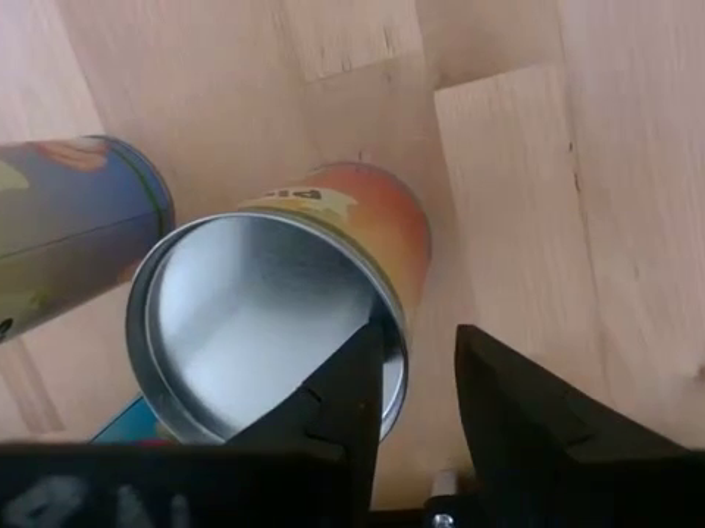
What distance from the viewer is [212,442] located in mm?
131

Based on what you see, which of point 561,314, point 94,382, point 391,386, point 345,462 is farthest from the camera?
point 94,382

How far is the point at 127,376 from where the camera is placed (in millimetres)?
248

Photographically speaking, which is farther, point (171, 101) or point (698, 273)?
point (171, 101)

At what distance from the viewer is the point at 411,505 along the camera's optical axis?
0.769 feet

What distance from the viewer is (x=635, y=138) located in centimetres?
16.3

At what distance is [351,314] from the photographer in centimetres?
11.4

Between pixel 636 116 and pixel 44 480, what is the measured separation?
0.188 meters

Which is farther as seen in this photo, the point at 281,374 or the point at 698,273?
the point at 698,273

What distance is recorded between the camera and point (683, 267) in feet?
0.565

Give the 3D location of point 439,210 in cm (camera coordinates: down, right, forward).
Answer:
(-2.1, 3.5, 18.7)

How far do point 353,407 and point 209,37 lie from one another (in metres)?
0.171

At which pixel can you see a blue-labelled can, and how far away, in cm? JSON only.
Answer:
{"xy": [28, 220], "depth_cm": 15.0}

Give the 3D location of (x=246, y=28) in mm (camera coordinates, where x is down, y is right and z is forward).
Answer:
(-90, -40, 182)

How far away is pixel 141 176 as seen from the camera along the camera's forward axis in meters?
0.204

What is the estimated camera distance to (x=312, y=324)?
0.118m

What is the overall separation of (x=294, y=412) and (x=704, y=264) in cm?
17.7

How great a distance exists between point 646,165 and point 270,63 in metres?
0.145
